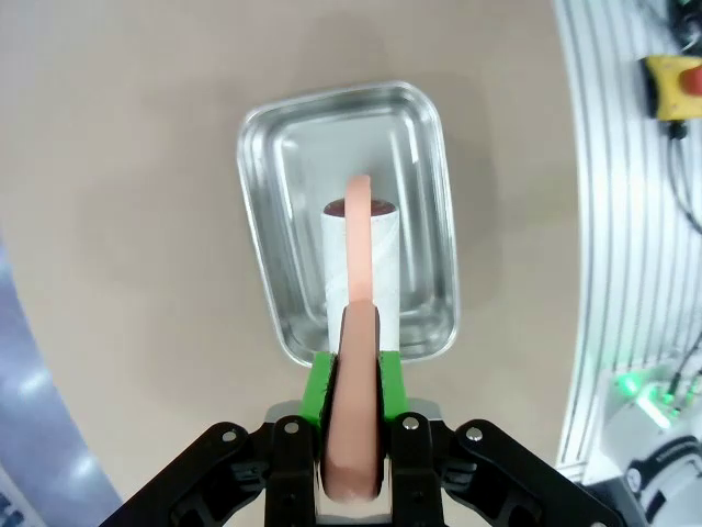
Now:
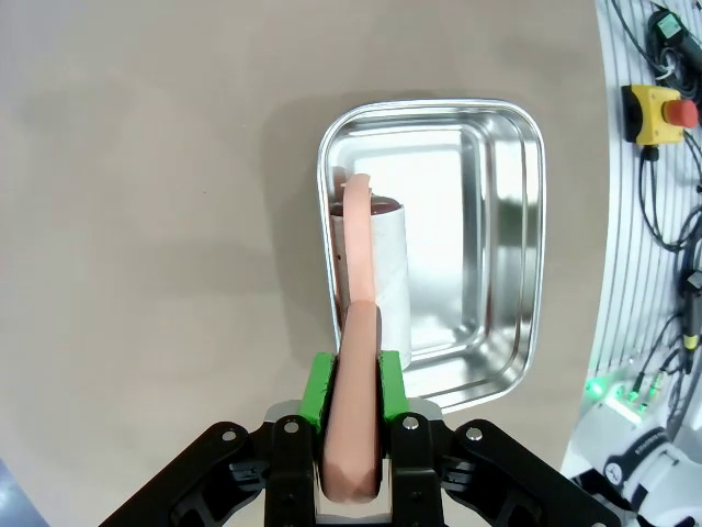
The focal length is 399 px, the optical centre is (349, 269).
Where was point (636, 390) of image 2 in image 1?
[672, 392]
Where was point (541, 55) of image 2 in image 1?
[479, 35]
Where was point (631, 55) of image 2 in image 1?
[650, 25]
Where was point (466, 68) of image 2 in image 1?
[397, 61]
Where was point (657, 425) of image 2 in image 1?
[688, 433]
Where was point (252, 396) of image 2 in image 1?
[237, 347]
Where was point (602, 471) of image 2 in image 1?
[624, 477]
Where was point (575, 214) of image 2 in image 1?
[535, 191]
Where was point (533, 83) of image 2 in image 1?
[471, 64]
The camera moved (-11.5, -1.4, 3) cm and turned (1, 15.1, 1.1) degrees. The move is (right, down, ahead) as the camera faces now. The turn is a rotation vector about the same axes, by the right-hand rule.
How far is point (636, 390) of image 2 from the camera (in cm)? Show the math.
Same point in image 1: (672, 392)
Lens distortion: too large to triangulate
Depth ≈ 51.4 cm
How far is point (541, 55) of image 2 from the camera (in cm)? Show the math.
Same point in image 1: (479, 35)
Lens distortion: too large to triangulate
Depth ≈ 23.7 cm
